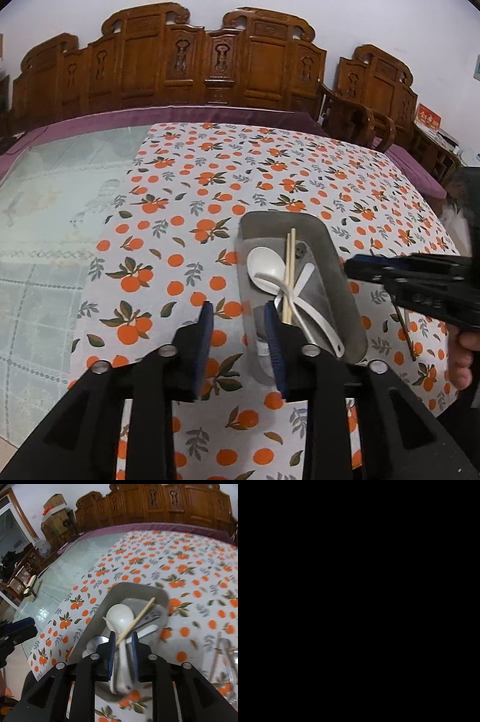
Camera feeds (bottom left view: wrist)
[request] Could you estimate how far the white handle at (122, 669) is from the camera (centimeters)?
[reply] 16.3 cm.
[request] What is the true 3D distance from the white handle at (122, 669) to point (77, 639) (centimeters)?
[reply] 14.2 cm.
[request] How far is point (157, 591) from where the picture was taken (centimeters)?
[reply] 20.3 cm.
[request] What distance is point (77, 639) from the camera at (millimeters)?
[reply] 253 mm.
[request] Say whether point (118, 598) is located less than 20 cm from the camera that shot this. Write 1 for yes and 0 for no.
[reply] 0
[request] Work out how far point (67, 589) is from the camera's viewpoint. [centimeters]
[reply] 41.1 cm.
